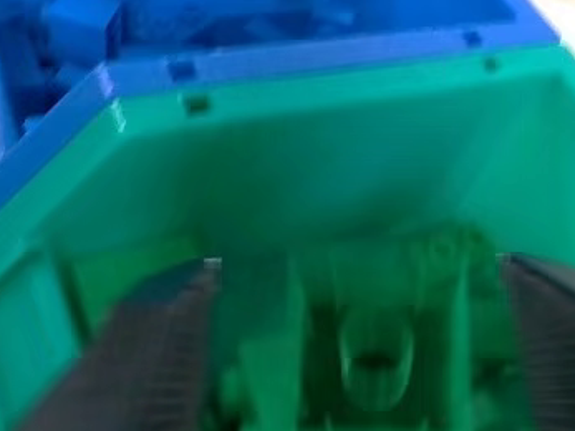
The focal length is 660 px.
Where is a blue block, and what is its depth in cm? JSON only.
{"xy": [83, 22], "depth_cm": 21.4}
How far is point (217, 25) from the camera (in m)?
0.27
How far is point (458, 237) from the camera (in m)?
0.22
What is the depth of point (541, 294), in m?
0.09
